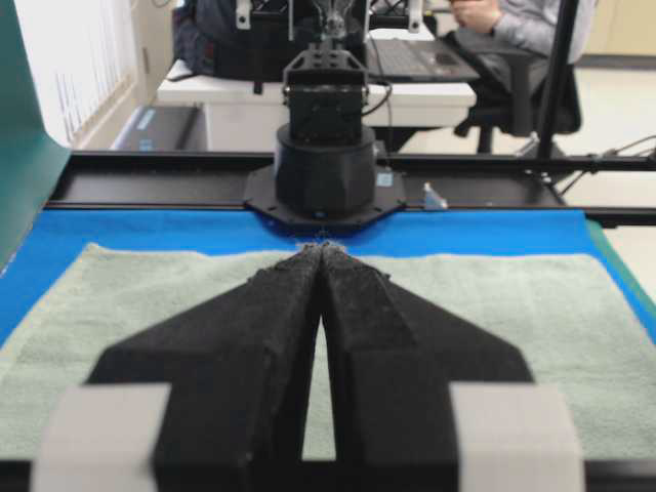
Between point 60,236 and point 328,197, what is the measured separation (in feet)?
1.057

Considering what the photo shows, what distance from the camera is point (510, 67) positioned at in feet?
6.329

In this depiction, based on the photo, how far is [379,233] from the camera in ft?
2.590

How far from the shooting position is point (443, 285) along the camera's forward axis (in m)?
0.657

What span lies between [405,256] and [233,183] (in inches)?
11.88

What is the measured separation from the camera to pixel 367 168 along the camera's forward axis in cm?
81.4

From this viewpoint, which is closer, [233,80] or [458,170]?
[458,170]

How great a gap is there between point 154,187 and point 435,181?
15.76 inches

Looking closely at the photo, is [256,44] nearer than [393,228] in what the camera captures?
No

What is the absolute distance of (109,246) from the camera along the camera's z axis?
0.757 meters

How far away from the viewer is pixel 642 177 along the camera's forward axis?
3.225 feet

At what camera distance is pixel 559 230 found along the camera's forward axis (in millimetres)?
799

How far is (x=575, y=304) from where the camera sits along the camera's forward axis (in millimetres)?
115

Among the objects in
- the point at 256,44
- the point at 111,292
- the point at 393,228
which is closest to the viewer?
the point at 111,292

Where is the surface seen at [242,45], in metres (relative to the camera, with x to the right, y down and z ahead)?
(-0.190, -0.507, 1.683)

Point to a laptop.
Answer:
(410,57)

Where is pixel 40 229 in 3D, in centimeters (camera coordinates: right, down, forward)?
(-33.3, -1.5, 78.7)

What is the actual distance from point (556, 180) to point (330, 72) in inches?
16.30
